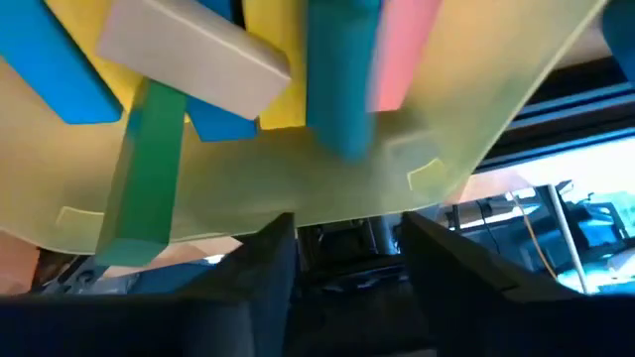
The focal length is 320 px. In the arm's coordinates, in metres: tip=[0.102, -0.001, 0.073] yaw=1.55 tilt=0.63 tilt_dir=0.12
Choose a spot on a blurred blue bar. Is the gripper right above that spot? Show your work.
Blurred blue bar: pixel (341, 73)
Going straight down, the gripper lands at: (326, 110)
Error right in the image ~ 0.005 m
Error up in the image ~ 0.021 m
Image right, in the arm's axes = (cos(yaw), sin(yaw)) = (cos(1.55), sin(1.55)) = (0.021, 1.000)
Image up, in the arm's axes = (-sin(yaw), cos(yaw)) = (-1.000, 0.021)
Move = error right * image right + error up * image up = 0.005 * (0.021, 1.000) + 0.021 * (-1.000, 0.021) = (-0.021, 0.005) m
New position = tip + move = (0.102, -0.001) + (-0.021, 0.005) = (0.081, 0.004) m
Length of the move = sqrt((-0.021)**2 + 0.005**2) = 0.022 m
Lined up (within 0.02 m)? 0.022 >= 0.02, so no
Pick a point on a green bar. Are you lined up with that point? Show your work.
Green bar: pixel (149, 170)
Going straight down, the gripper lands at: (326, 110)
Error right in the image ~ -0.063 m
Error up in the image ~ 0.015 m (measured in the arm's xy plane; from this camera angle, the point appears below the landing spot)
Image right, in the arm's axes = (cos(yaw), sin(yaw)) = (cos(1.55), sin(1.55)) = (0.021, 1.000)
Image up, in the arm's axes = (-sin(yaw), cos(yaw)) = (-1.000, 0.021)
Move = error right * image right + error up * image up = -0.063 * (0.021, 1.000) + 0.015 * (-1.000, 0.021) = (-0.016, -0.063) m
New position = tip + move = (0.102, -0.001) + (-0.016, -0.063) = (0.086, -0.064) m
Length of the move = sqrt((-0.016)**2 + (-0.063)**2) = 0.065 m
Lined up (within 0.02 m)? 0.065 >= 0.02, so no
